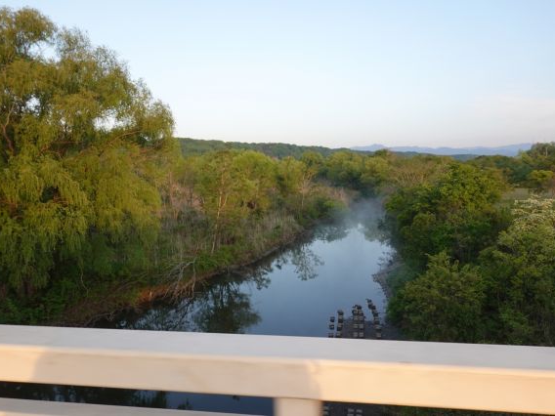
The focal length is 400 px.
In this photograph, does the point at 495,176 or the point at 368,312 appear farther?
the point at 495,176

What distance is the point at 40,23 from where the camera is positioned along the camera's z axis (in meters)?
8.75

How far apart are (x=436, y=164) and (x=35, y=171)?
28.1m

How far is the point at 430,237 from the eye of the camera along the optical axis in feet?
45.6

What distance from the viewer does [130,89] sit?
9962mm

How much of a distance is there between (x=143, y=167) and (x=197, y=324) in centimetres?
532

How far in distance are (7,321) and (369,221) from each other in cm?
2749

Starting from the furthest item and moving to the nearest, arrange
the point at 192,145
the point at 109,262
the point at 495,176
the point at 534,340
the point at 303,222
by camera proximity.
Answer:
the point at 192,145 > the point at 303,222 > the point at 495,176 > the point at 109,262 > the point at 534,340

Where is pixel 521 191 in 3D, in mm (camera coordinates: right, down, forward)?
(15876, -1051, 25392)

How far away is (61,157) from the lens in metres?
9.35

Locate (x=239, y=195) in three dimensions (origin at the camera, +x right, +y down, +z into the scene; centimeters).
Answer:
(-182, -60, 1933)

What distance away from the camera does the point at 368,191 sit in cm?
4140

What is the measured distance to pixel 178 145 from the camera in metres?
11.2

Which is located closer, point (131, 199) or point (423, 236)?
point (131, 199)

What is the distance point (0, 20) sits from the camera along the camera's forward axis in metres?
8.40

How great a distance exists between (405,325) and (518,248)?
379 cm

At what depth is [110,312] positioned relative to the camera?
12.0 meters

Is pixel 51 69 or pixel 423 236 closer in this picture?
pixel 51 69

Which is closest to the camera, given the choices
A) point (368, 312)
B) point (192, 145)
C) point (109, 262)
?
point (109, 262)

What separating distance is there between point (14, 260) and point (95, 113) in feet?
12.0

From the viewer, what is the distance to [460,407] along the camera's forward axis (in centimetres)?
83

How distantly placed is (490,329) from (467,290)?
969mm

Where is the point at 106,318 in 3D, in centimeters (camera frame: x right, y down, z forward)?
(-512, 333, 1203)
